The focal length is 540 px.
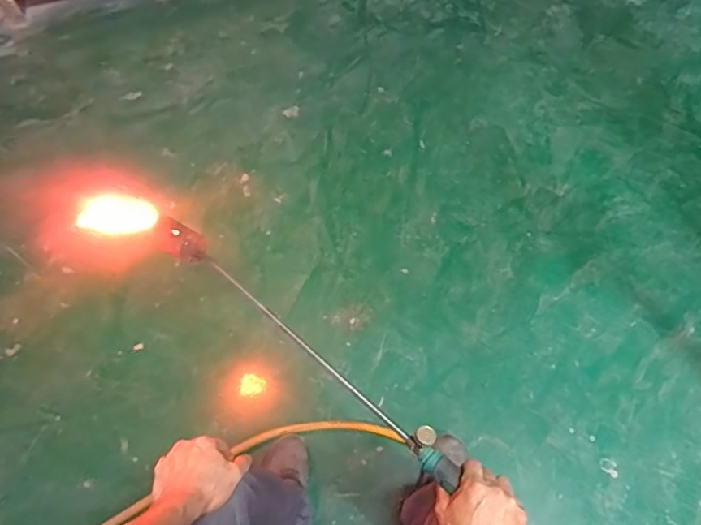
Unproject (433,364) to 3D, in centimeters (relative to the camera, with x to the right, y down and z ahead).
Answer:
(19.0, 23.5, 120.1)

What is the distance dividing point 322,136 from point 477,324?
69.8cm

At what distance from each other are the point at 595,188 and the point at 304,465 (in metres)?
1.02

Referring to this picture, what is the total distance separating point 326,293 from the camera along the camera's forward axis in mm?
1317

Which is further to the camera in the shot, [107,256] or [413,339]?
[107,256]

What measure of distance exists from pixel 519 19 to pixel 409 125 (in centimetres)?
58.2

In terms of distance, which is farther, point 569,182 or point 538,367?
point 569,182

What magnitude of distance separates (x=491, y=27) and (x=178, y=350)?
1.38m

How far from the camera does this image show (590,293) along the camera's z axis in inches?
50.37

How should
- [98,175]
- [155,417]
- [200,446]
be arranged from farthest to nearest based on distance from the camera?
[98,175], [155,417], [200,446]

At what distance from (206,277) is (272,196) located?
0.925ft

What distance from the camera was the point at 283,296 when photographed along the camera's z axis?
1.32 metres

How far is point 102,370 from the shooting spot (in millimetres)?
1259

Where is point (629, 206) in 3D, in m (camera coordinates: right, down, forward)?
(0.729, -0.143, 1.381)

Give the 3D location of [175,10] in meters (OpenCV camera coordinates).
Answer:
(-0.565, -0.812, 1.834)

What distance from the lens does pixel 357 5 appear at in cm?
184.3

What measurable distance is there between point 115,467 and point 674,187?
5.064ft

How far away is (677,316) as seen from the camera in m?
1.22

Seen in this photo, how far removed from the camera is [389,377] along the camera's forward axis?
1202mm

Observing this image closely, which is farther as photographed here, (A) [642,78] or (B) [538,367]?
(A) [642,78]

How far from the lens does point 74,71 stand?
173.9 cm

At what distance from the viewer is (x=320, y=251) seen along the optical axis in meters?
1.37

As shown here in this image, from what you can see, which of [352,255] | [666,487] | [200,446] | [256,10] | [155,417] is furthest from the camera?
[256,10]
